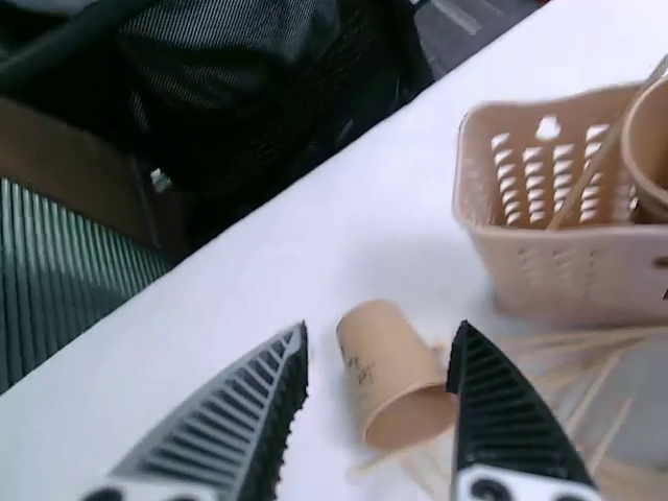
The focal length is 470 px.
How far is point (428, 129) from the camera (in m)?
0.443
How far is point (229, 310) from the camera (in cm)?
45.5
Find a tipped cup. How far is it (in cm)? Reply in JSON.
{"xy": [391, 377], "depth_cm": 28.7}
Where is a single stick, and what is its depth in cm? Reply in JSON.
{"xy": [590, 172], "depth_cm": 24.3}
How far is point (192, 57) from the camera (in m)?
0.579
